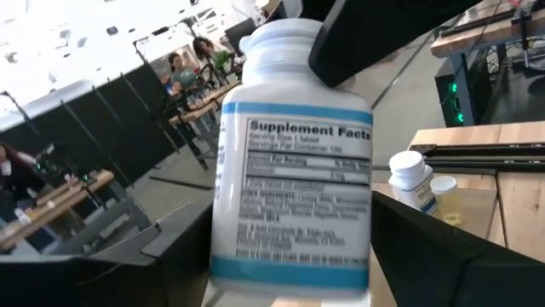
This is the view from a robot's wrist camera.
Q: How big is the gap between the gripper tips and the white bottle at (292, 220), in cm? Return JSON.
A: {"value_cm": 3.0}
